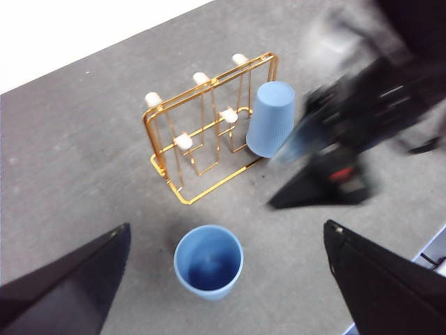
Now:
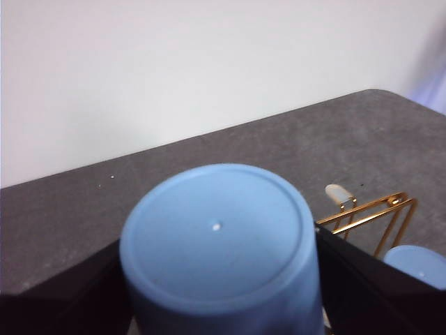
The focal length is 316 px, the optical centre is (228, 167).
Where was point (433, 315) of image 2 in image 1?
on the gripper
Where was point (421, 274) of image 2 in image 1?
[274, 93]
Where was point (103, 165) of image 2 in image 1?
[77, 64]
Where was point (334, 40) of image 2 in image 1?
out of view
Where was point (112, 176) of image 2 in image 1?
[87, 72]
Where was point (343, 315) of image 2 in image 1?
on the gripper
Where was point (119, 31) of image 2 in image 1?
out of view
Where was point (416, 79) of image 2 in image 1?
out of view
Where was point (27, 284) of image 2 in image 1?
[57, 147]
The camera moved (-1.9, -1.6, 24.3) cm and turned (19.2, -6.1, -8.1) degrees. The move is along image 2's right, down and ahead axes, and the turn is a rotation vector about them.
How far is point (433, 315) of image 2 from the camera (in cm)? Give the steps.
Same point in image 1: it moves with the camera, so can't triangulate
Depth by eye ≈ 6.2 cm
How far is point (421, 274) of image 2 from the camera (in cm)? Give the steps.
Same point in image 1: (274, 93)
Lens distortion: small
Without the rotation = (274, 93) rotated by (-19.2, 6.1, 8.1) degrees = (311, 209)
Disparity in x = 311 - 421 = -110 px
Pixels from centre = 311 - 228 = 83 px
Depth = (focal length × move right - pixels from centre × move ahead) / disparity = (316 × (-1.9) - 83 × 24.3) / (-110) = (-600.4 - 2016.9) / (-110) = -2617.3 / (-110) = 23.8 cm
